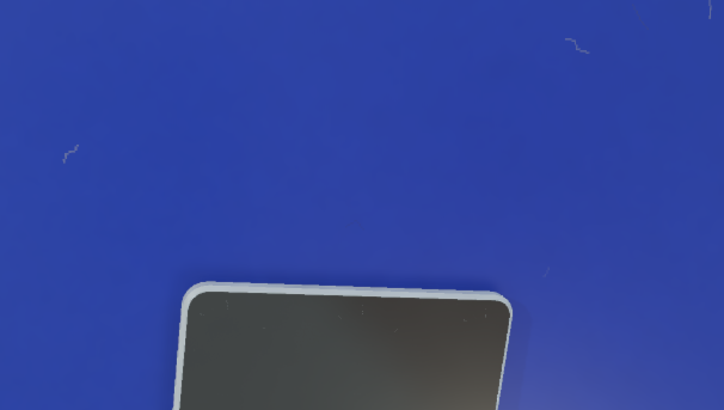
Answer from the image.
Which is closer to the camera if you compare the spot at [133, 360] and the spot at [621, 385]?
The spot at [133, 360]
From the camera, how far is the spot at [359, 332]? Report lengths in inches.
13.4 inches
Checking: how far is the spot at [484, 25] from my camera right now? Report lengths in inches.
13.2 inches
